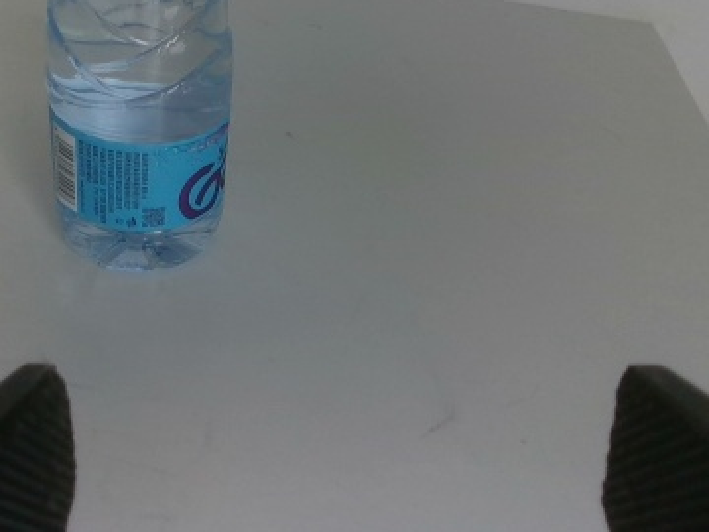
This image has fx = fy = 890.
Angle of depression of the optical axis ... 37°
